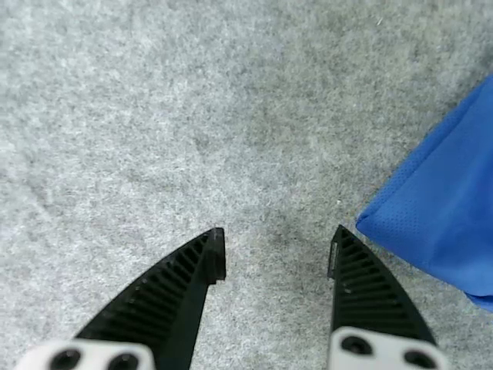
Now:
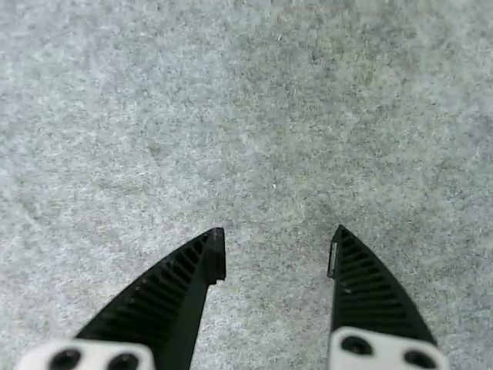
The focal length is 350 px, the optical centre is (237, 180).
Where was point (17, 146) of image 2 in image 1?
[29, 117]
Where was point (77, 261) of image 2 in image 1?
[91, 261]
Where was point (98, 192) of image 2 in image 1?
[126, 184]
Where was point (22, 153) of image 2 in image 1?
[35, 126]
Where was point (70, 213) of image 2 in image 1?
[88, 205]
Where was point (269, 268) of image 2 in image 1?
[314, 293]
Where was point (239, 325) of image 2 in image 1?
[270, 350]
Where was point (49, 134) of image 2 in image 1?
[72, 107]
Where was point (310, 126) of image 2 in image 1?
[395, 137]
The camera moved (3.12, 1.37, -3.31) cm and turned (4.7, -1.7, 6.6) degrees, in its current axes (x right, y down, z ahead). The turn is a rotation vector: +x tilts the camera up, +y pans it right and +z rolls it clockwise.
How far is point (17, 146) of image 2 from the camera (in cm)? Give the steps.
Same point in image 1: (29, 117)
Lens distortion: small
With the camera's turn undone = (29, 117) rotated by (-4.7, 1.7, -6.6) degrees = (40, 170)
Shift in y = 170 − 146 = 24 px
Pixels from centre = 170 − 180 = -10 px
Depth = (focal length × move down − pixels from centre × move ahead) ÷ shift = (350 × 1.37 − (-10) × (-3.31)) ÷ 24 = (479.5 − 33.1) ÷ 24 = 446.4 ÷ 24 = 18.6 cm
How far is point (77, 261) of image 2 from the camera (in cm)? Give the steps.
Same point in image 1: (91, 261)
Lens distortion: small
With the camera's turn undone = (91, 261) rotated by (-4.7, 1.7, -6.6) degrees = (112, 307)
Shift in y = 307 − 261 = 46 px
Pixels from centre = 307 − 180 = 127 px
Depth = (focal length × move down − pixels from centre × move ahead) ÷ shift = (350 × 1.37 − 127 × (-3.31)) ÷ 46 = (479.5 − (-420.37)) ÷ 46 = 899.87 ÷ 46 = 19.6 cm
